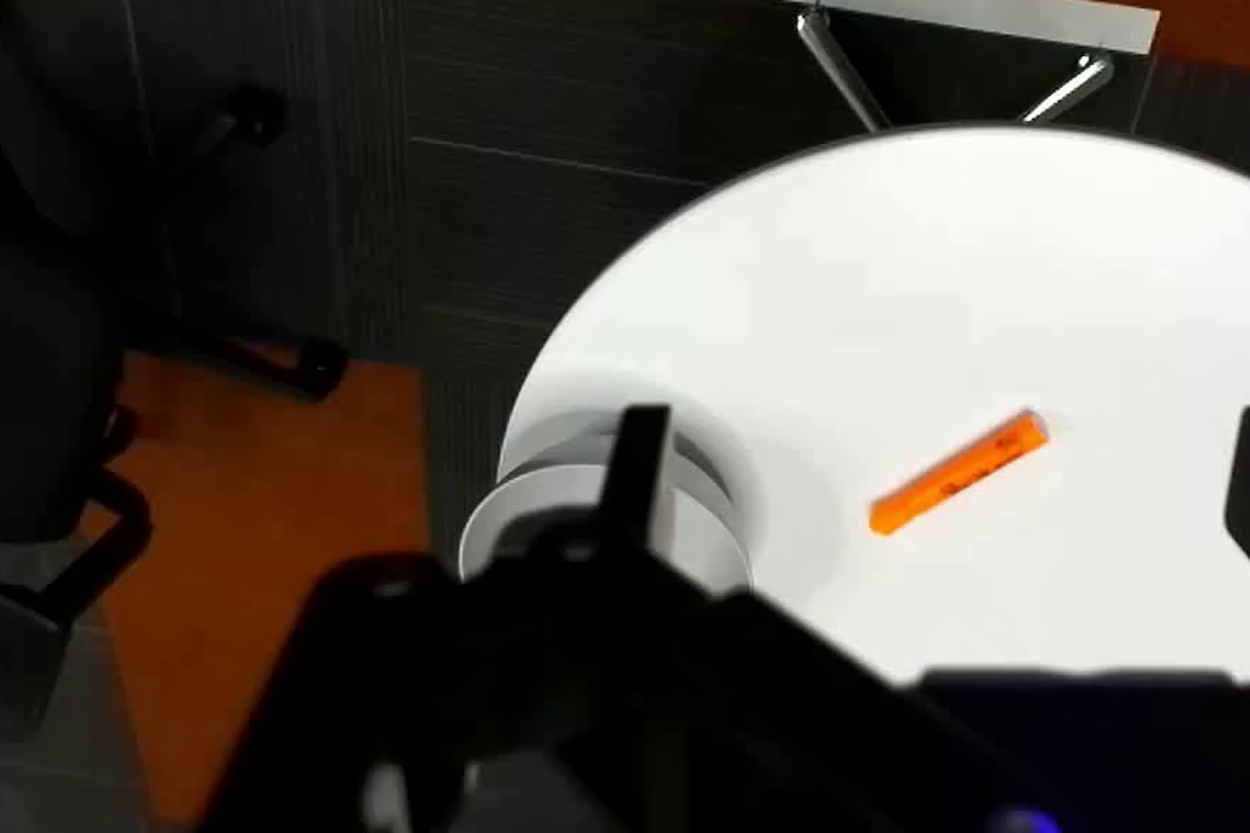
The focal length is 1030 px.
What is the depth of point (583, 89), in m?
1.277
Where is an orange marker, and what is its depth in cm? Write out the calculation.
Location: (1019, 435)
Opposite edges: (870, 523), (1042, 423)
Size in pixels = √((1042 − 870)² + (523 − 423)²) = 199 px
Physical size ≈ 11.6 cm
Distance from the camera = focal length × physical size ÷ size in pixels = 1030 × 11.6 ÷ 199 = 60.0 cm
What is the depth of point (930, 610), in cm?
66.5
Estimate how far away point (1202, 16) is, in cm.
119.0
